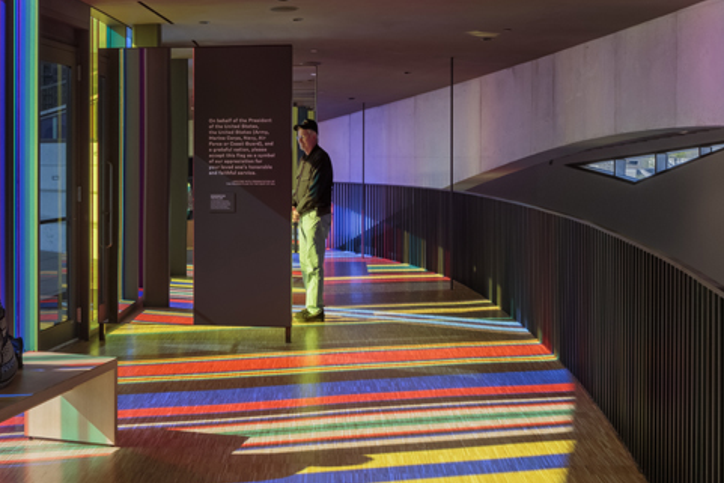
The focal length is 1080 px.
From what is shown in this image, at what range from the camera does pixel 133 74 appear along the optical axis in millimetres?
11160

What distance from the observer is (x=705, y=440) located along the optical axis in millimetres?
3939

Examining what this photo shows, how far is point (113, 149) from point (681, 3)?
524 centimetres

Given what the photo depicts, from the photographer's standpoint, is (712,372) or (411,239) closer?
(712,372)

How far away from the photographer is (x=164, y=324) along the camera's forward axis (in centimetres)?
1009

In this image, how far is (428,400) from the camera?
6896 millimetres

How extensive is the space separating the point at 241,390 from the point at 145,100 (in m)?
4.49

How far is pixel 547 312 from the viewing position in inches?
357

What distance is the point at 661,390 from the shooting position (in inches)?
191

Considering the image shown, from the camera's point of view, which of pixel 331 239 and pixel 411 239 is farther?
pixel 331 239

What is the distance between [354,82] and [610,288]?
37.6ft

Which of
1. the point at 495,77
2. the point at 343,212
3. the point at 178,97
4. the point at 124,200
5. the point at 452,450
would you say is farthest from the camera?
the point at 343,212

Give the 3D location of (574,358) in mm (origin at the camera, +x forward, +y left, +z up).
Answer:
(7791, -1503, -838)

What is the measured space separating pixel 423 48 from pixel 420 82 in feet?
14.9

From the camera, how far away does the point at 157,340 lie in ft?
29.8

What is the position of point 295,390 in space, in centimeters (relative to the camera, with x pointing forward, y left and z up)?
(712, 44, -99)

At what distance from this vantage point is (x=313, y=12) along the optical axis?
33.3 feet

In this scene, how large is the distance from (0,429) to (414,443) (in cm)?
232

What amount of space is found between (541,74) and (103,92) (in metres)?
6.88

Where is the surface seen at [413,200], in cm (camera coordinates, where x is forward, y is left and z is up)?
(1638, -76, 60)

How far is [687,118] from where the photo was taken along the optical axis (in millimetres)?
10239

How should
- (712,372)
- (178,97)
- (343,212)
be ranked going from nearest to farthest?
(712,372), (178,97), (343,212)

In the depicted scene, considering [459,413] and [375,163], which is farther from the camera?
[375,163]
